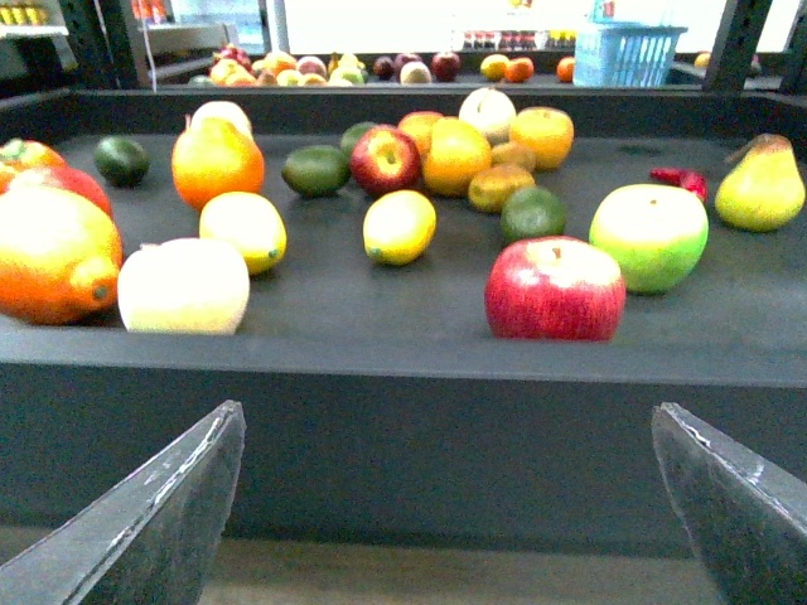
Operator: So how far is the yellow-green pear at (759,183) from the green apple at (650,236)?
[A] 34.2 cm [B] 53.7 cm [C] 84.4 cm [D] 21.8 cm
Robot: [D]
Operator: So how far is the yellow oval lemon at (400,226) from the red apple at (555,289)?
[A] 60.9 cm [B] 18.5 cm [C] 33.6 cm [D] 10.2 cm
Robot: [B]
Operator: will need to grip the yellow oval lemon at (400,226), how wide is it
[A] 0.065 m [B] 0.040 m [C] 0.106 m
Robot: [A]
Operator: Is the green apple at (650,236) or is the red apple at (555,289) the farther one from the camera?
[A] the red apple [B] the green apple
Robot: [B]
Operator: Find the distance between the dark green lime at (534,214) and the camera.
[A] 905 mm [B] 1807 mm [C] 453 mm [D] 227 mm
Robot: [C]
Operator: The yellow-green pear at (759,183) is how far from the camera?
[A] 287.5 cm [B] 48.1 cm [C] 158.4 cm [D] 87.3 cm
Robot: [B]
